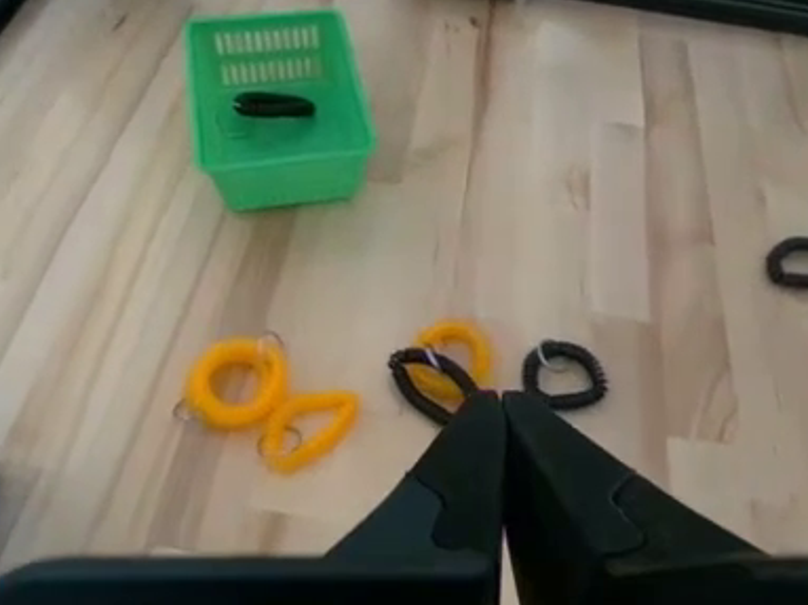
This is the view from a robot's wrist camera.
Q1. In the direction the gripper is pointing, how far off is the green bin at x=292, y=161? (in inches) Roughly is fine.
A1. 13 inches

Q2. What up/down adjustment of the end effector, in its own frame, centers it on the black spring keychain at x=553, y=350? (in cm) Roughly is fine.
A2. Down 12 centimetres

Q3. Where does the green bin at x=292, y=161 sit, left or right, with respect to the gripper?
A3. Left

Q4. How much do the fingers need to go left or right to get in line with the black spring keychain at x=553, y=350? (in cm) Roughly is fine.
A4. Right 6 centimetres

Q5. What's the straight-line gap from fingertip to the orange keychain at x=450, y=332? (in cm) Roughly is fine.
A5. 32 centimetres

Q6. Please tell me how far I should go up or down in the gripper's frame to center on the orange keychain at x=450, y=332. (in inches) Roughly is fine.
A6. Down 4 inches

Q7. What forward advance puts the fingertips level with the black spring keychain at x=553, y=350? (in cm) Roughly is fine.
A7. 30 centimetres

